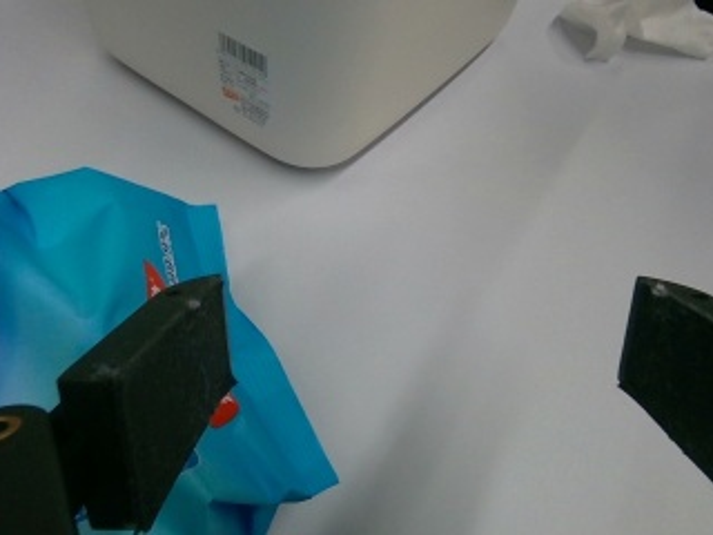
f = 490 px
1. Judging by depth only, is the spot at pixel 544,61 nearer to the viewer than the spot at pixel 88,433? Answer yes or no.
No
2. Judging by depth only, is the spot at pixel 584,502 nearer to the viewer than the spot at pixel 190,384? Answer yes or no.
No
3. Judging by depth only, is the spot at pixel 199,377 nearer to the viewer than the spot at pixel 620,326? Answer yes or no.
Yes
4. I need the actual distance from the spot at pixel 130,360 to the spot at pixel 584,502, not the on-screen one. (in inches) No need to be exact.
7
